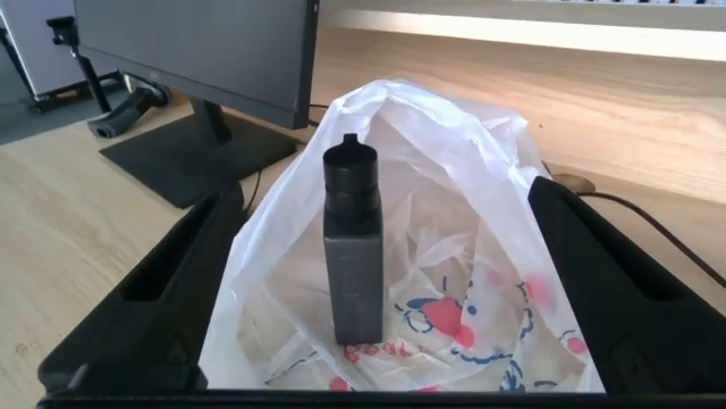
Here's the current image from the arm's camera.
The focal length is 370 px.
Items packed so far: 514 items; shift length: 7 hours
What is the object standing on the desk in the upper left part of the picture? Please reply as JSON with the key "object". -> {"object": "computer monitor"}
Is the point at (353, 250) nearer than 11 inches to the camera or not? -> Yes
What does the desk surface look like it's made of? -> It looks like light-coloured wood or a wood-effect board.
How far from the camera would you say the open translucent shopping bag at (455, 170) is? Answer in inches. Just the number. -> 11.2
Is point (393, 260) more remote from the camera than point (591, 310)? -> Yes
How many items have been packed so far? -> So far, 514 items have been packed.
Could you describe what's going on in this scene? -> A dark, narrow bottle-like container is in view at an open, thin white plastic bag with red and blue printing, between the two black fingers of a gripper. The bag is on a pale wood-look desk, with a black monitor on a stand to the left and a dark cable to the right.
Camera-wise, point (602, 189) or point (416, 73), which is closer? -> point (602, 189)
